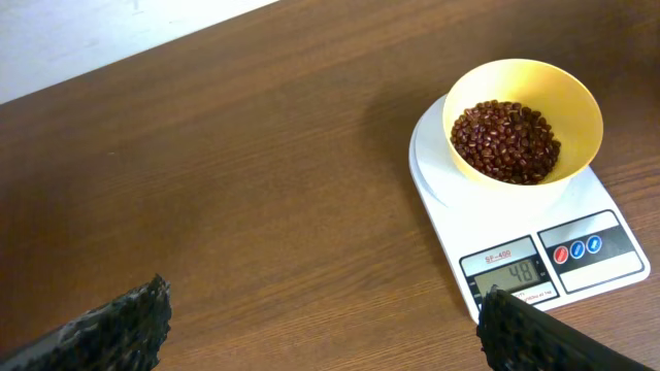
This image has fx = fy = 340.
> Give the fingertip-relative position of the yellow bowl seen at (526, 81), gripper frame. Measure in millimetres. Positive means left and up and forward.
-177, 25, 240
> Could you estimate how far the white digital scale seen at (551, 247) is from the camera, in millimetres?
291
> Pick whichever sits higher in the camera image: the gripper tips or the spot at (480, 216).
The spot at (480, 216)
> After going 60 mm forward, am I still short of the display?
Yep
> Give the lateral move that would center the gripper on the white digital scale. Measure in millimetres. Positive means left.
-194
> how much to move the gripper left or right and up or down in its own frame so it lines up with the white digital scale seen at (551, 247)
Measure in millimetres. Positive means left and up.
-194, -105
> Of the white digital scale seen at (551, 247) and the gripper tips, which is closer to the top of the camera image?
The white digital scale seen at (551, 247)
